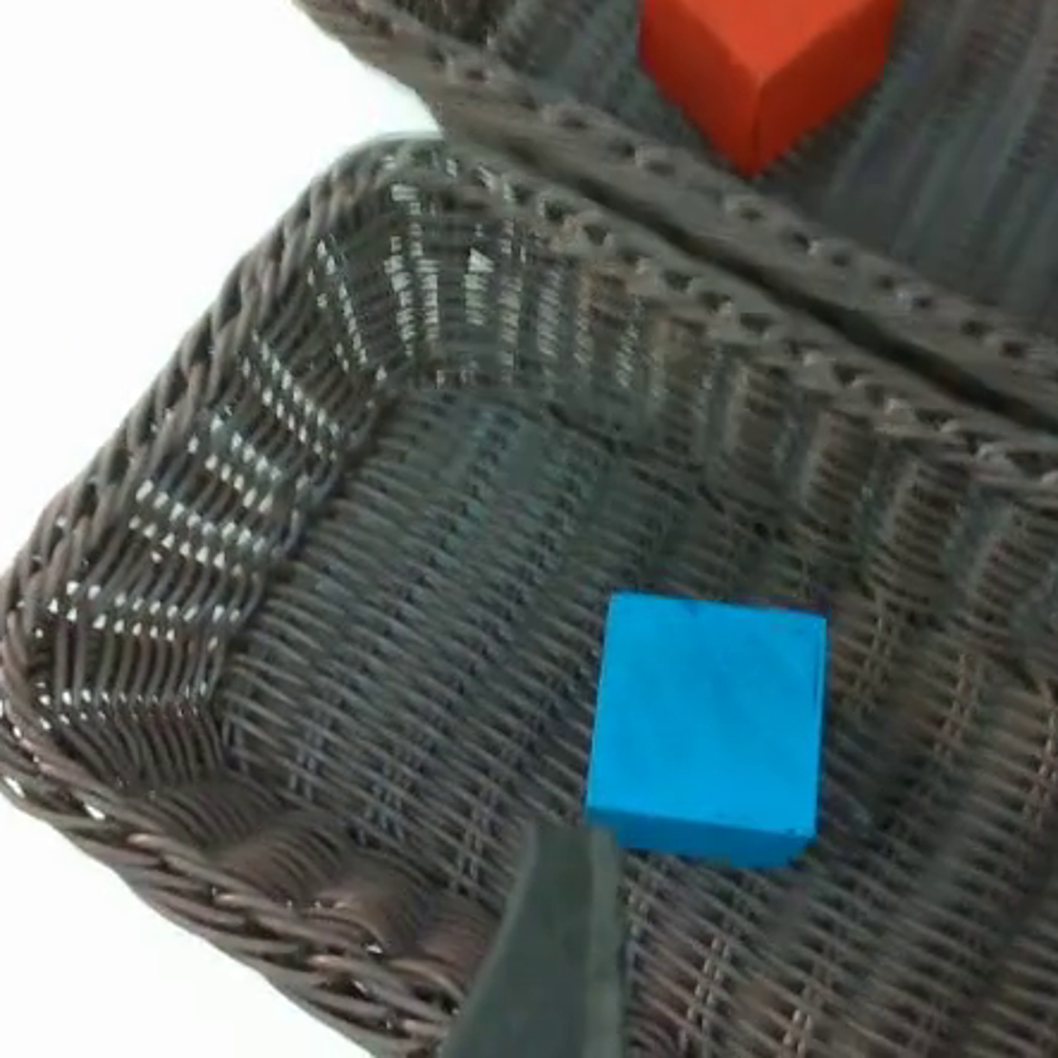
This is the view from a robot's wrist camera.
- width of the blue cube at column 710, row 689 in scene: 4.8 cm.
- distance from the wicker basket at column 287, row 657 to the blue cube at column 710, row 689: 11.7 cm.
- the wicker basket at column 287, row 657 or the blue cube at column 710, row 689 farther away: The wicker basket.
